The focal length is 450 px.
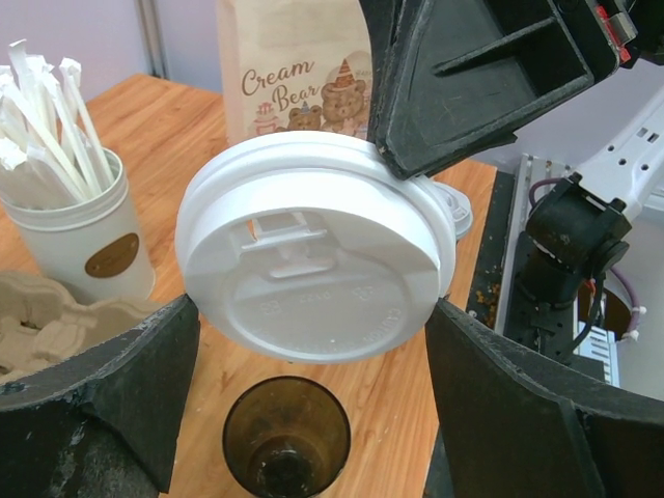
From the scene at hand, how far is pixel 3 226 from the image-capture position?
1.808ft

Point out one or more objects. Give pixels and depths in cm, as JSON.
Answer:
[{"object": "flat white lid", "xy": [316, 265], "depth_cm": 12.7}, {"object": "open dark brown cup", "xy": [285, 436], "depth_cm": 38.8}]

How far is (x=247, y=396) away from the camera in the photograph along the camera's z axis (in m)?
0.323

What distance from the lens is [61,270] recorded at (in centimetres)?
40.7

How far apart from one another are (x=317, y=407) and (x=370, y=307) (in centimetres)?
23.4

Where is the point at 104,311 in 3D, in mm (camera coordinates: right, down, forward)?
(-198, 55, 381)

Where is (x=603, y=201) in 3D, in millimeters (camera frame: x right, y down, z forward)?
(257, -45, 431)

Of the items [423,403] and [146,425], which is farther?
[423,403]

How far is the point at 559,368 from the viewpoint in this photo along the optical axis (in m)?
0.092

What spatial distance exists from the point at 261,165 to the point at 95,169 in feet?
1.242

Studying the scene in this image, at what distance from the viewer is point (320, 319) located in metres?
0.143

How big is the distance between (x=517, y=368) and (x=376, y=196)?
0.052 metres

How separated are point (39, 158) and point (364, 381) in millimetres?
337

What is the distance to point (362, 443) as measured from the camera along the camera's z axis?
0.400 meters

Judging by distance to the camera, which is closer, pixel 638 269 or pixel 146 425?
pixel 146 425

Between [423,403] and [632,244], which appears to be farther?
[632,244]

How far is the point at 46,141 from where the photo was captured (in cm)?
38.3

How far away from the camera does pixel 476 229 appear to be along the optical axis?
0.621m
